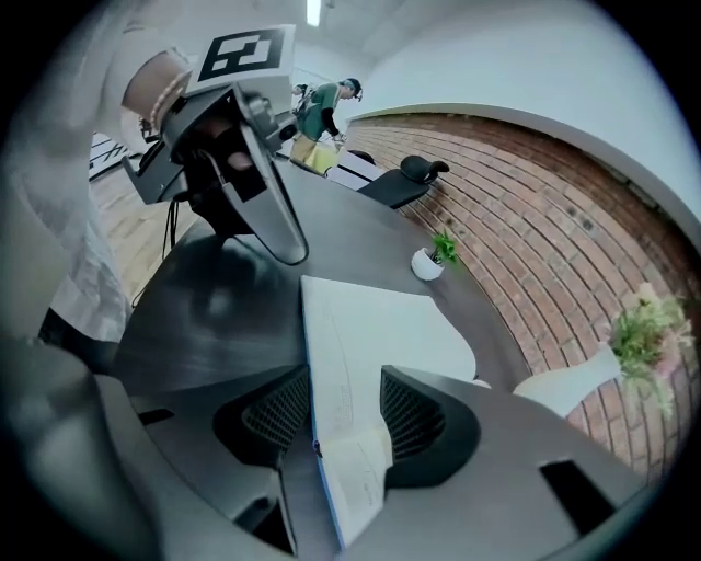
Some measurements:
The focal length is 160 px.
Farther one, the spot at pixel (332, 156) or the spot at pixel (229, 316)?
The spot at pixel (332, 156) is further away.

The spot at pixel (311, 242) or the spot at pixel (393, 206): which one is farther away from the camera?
My answer is the spot at pixel (393, 206).

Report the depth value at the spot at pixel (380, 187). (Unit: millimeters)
It's 832 millimetres away.

